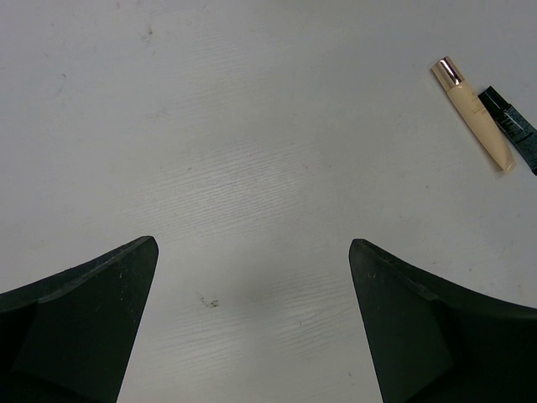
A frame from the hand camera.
**In this image, is the beige tube located at column 461, row 92 less than 10 centimetres from the tips of the fingers? Reply YES or NO.**
NO

**Tell me the distance from the camera to the small black tube located at column 517, row 129. In cm, please.**
30.3 centimetres

**Do we move right or left to line up with the small black tube located at column 517, row 129?**
right

